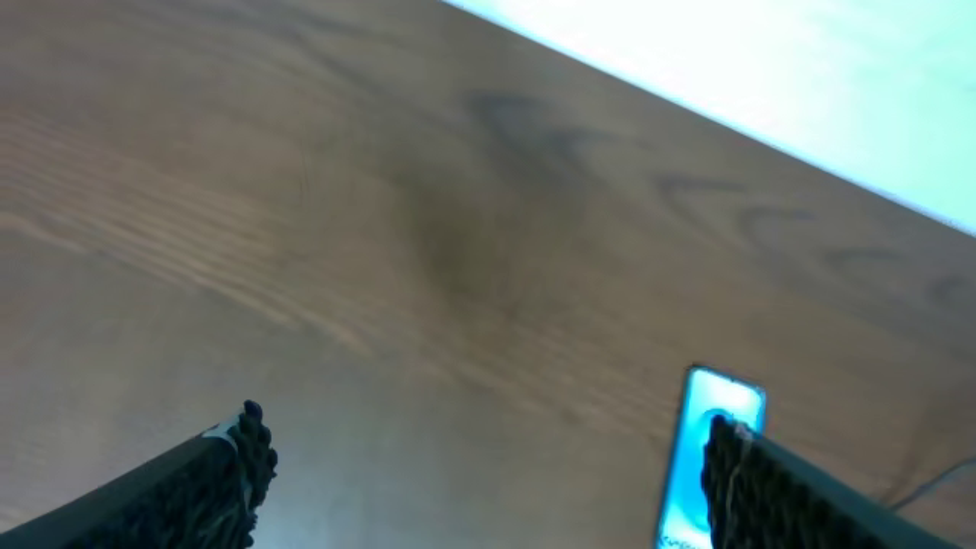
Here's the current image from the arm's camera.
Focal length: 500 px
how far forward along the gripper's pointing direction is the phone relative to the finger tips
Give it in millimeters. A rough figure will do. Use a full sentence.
Counting only the direction the gripper points, the phone is ahead of the jaw tips by 276mm.

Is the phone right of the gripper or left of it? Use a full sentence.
In the photo, the phone is found to the right of the gripper.

